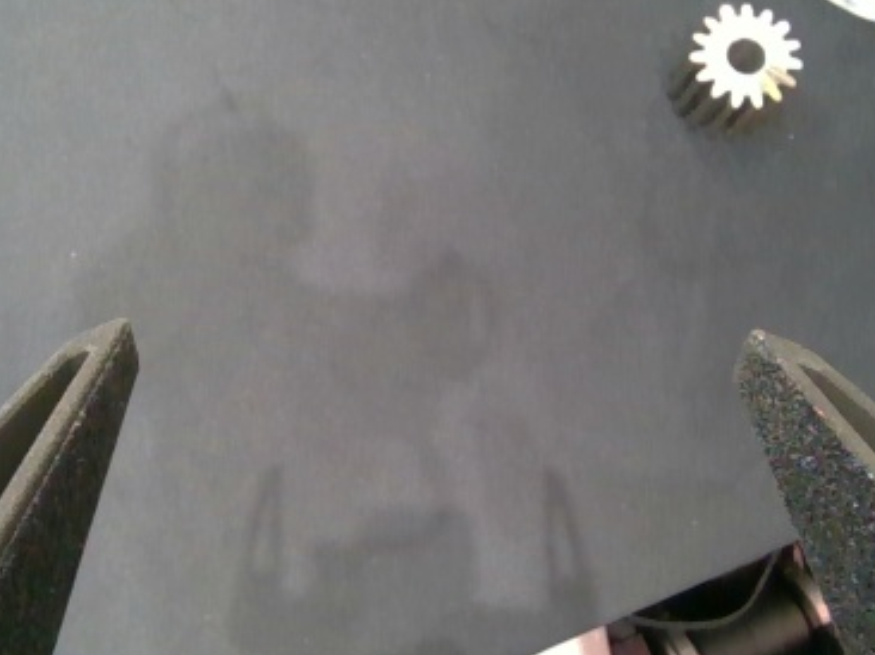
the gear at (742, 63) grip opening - 0.035 meters
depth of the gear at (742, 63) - 0.304 meters
